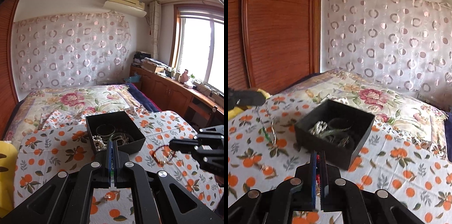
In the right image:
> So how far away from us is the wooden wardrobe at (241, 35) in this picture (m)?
Roughly 0.603 m.
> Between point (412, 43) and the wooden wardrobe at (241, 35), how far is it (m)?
Roughly 1.965 m.
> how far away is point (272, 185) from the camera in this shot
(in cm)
Roughly 18.8 cm.
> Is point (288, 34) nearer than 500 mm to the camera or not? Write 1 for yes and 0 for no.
0
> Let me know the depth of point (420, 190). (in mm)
Roughly 201 mm.
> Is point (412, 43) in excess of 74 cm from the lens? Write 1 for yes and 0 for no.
1
